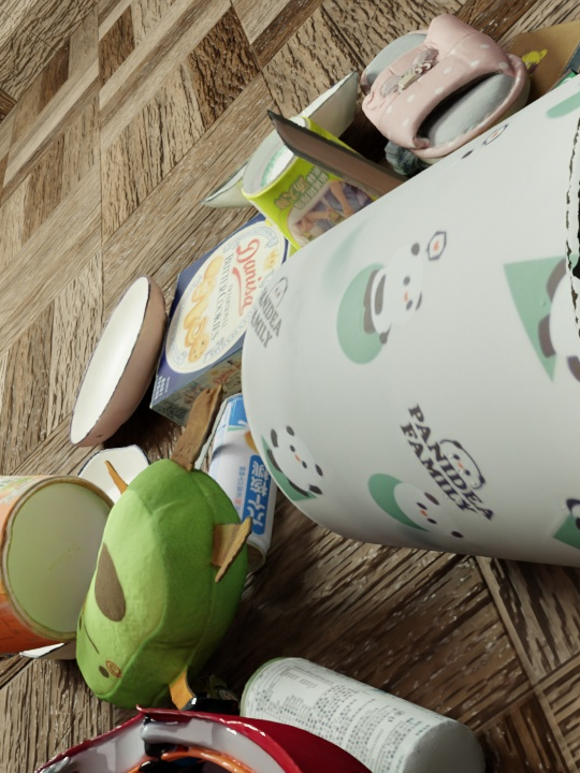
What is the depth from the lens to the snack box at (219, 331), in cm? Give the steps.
Edge pixels: (258, 215), (181, 424)
True size across the line of sight ≈ 20.9 cm
Apparent size = √((258 - 181)² + (424 - 215)²) = 223 px
Focal length ≈ 990 px
Depth = focal length · true size / apparent size = 990 · 20.9 / 223 = 92.8 cm
